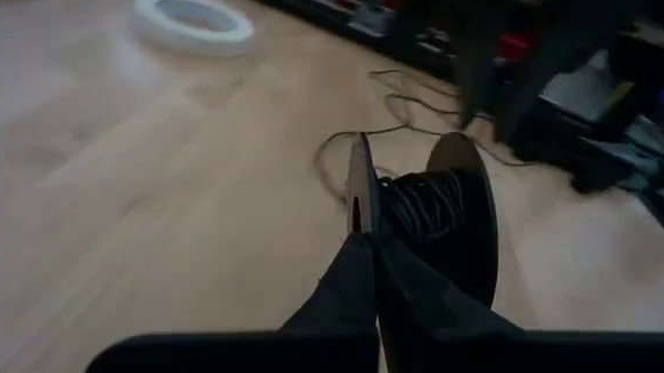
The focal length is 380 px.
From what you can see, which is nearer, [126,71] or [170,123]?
[170,123]

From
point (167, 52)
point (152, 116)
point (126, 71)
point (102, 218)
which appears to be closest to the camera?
point (102, 218)

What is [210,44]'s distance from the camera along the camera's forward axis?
355 millimetres

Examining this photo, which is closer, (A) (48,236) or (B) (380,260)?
(B) (380,260)

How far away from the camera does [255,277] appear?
196 millimetres

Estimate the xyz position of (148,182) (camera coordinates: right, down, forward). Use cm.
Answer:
(-10.6, -0.2, 21.9)

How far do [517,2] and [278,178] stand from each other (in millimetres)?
175

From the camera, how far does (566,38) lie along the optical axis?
162 millimetres

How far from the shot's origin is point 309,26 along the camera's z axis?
55.0 centimetres

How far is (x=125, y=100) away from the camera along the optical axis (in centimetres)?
27.0

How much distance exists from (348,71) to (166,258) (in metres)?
0.347

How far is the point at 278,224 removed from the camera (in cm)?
23.0

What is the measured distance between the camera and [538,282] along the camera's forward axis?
275 mm

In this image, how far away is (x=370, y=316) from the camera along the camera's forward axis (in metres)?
0.062

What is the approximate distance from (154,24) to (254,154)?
0.178m

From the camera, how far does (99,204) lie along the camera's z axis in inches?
7.75

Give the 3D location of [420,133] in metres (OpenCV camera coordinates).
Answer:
(0.094, -0.056, 0.398)

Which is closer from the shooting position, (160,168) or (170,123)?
(160,168)

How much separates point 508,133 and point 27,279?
0.709 ft

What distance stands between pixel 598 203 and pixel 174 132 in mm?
449

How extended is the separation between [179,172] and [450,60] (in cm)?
46.1

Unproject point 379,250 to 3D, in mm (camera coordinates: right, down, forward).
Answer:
(12, 16, 92)

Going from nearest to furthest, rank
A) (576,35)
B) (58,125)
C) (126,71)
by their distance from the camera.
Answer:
(576,35)
(58,125)
(126,71)
